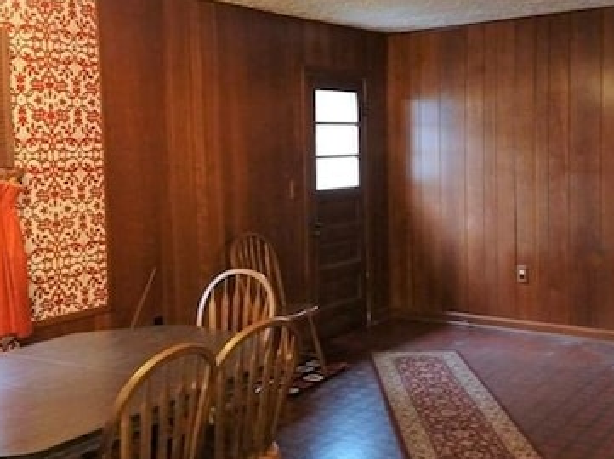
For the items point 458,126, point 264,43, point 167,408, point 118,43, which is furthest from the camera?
point 458,126

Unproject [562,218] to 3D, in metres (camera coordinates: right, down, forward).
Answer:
(1.89, -0.09, 5.80)

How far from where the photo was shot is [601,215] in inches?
222

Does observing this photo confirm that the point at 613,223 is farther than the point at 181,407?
Yes

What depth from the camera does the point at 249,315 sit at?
375cm

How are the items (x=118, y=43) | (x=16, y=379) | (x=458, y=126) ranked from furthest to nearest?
1. (x=458, y=126)
2. (x=118, y=43)
3. (x=16, y=379)

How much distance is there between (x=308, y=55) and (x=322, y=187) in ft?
3.23

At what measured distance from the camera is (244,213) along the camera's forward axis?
506cm

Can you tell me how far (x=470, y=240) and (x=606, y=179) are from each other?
1.16m

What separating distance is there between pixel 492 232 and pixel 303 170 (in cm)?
163

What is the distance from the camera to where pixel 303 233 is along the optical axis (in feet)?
18.4

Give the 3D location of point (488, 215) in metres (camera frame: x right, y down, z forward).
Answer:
(1.42, -0.12, 6.12)

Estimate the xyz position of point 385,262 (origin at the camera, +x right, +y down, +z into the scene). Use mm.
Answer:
(662, 276, 6642)

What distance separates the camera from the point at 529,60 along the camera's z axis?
580cm

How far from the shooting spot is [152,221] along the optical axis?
4.40 m

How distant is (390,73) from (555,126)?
1.46 metres

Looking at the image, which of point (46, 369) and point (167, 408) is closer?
point (167, 408)

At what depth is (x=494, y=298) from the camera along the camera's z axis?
20.3 feet

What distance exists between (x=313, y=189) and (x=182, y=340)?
267 cm

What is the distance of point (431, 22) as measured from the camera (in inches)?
232

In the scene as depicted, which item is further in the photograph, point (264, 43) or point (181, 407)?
point (264, 43)

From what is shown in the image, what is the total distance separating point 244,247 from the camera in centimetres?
493

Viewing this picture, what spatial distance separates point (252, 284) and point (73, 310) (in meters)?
1.29
